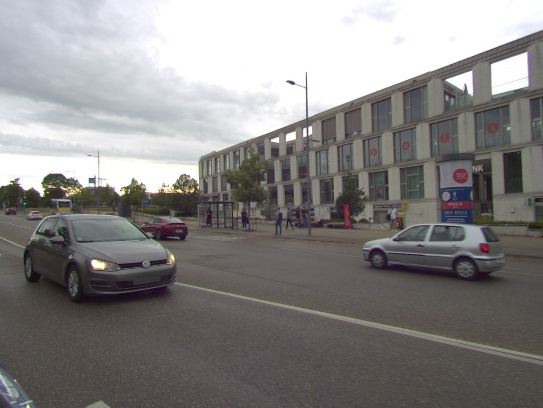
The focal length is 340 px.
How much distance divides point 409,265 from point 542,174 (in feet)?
80.9

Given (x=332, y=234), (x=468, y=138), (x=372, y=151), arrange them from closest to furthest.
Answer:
(x=332, y=234) → (x=468, y=138) → (x=372, y=151)

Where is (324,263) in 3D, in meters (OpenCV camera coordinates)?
(1.86, 2.02, 12.00)

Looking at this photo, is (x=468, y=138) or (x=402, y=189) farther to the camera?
(x=402, y=189)

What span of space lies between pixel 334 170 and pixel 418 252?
1425 inches

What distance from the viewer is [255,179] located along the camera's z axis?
2730cm

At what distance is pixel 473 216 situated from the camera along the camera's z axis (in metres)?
15.9

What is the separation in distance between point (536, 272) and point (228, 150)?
64.6 meters

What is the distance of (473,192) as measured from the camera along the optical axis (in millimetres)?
16030

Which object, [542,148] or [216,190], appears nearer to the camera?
[542,148]

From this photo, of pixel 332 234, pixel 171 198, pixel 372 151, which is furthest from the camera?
pixel 171 198

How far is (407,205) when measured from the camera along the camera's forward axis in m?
36.0

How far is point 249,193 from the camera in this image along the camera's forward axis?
26.2 meters

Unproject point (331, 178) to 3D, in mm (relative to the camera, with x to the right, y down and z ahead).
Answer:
(7983, -3325, 45303)

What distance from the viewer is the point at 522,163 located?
27769 mm

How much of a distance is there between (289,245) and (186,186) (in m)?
36.6

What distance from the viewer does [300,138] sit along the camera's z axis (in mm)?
50583

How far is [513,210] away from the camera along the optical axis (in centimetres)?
2811

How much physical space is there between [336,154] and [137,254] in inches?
1569

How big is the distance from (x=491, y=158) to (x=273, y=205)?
68.4ft

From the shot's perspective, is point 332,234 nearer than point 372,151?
Yes

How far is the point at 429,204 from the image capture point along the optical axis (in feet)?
112

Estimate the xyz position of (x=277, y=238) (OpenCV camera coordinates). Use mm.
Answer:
(414, 2150, 21917)
